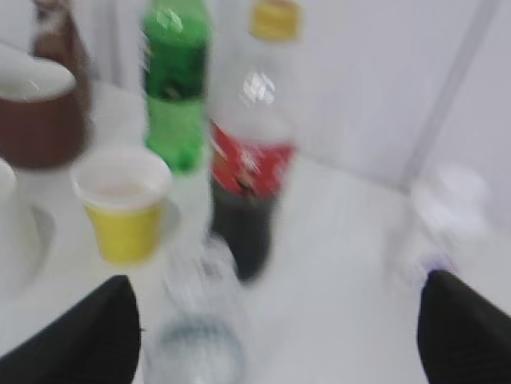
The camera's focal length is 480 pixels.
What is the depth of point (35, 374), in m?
0.076
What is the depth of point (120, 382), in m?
0.107
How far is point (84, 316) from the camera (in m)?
0.096
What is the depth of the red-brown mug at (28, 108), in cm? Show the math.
Real size ≈ 10.8 cm
Edges: (19, 63), (40, 167)
Apparent size = √((40 − 19)² + (167 − 63)²) = 106 px
Depth = focal length × real size ÷ apparent size = 480 × 10.8 ÷ 106 = 48.9 cm
